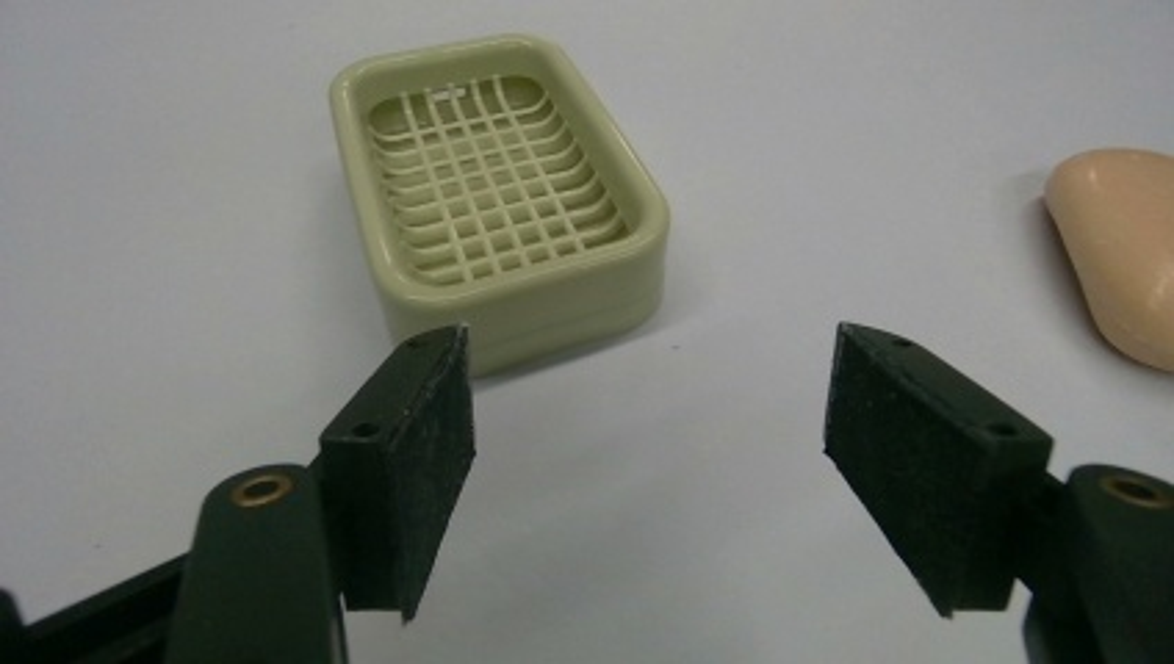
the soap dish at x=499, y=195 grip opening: 8 centimetres.
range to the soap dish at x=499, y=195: 20 centimetres.
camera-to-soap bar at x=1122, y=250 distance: 18 centimetres.
